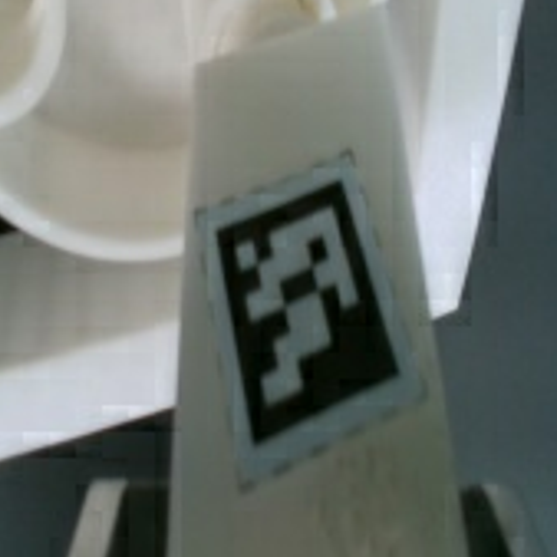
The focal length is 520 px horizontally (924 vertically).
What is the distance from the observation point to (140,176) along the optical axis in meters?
0.132

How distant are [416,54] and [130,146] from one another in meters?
0.074

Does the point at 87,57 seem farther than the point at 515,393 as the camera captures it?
No

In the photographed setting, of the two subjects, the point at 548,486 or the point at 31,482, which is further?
the point at 548,486

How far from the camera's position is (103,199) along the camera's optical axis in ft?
0.409

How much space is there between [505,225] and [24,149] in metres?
0.159

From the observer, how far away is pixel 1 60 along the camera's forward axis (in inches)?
3.99

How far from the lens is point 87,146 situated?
0.130 metres

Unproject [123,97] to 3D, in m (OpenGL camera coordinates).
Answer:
(-0.039, 0.026, -0.130)

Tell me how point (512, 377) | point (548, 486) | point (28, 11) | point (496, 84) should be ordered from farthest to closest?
point (548, 486), point (512, 377), point (496, 84), point (28, 11)

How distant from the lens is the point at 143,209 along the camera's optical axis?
5.03 inches

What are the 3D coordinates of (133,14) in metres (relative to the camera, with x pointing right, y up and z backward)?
(-0.035, 0.035, -0.122)

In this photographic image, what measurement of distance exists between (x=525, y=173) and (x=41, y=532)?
202 millimetres

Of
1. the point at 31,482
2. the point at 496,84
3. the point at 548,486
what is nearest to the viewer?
the point at 496,84

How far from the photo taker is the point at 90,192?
0.405 feet

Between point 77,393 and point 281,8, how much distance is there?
0.262 ft

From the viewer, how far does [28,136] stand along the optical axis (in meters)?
0.117

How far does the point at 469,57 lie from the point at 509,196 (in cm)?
7.5

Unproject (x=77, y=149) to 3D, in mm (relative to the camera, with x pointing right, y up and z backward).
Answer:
(-50, 18, -127)

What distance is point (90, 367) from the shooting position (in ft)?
0.435

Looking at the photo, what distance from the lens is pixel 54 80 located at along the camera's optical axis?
0.403 ft

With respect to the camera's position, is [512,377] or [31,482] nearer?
[31,482]

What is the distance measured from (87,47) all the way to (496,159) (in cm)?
13.0
